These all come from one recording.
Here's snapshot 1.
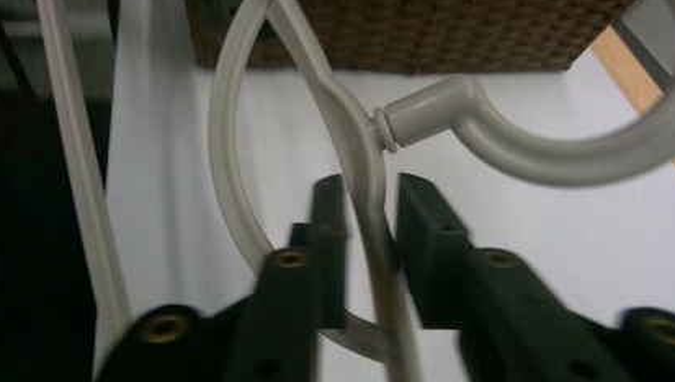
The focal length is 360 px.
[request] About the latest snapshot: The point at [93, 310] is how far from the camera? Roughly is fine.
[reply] 21 cm
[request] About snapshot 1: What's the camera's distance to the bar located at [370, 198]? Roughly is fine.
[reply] 9 cm
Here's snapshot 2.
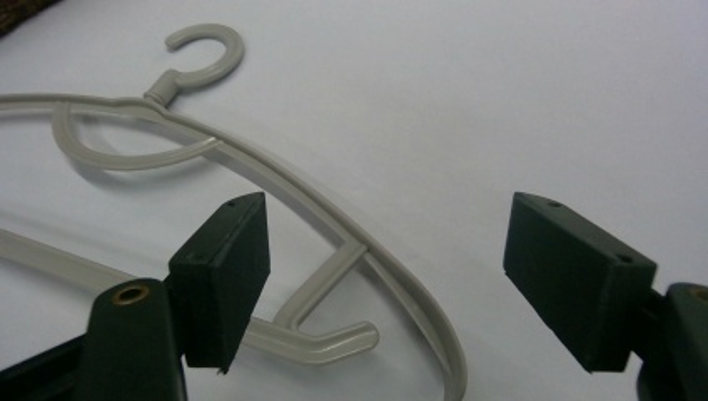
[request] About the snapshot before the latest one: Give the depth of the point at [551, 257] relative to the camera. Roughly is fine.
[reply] 27 cm
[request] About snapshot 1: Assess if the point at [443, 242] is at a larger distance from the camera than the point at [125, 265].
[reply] no
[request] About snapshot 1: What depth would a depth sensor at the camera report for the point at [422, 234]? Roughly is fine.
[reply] 8 cm
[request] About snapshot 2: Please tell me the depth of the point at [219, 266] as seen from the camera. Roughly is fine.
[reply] 7 cm
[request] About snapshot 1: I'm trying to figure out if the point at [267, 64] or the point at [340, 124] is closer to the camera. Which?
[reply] the point at [340, 124]
